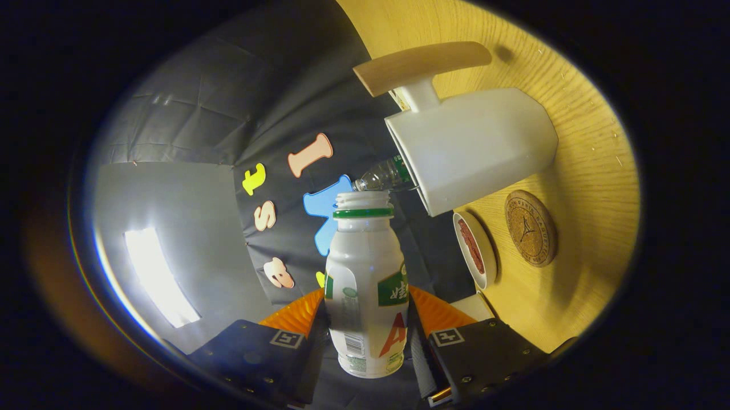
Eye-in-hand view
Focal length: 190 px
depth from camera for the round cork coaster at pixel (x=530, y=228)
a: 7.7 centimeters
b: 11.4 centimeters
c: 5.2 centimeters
b
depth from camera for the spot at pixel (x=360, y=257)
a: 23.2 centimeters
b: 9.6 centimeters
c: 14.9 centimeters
b
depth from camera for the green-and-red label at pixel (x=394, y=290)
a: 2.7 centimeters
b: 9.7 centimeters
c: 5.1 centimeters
b
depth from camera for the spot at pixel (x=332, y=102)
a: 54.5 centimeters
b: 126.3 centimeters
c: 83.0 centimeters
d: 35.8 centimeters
c
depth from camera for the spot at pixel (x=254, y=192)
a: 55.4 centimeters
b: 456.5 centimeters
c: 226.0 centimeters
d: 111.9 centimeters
d
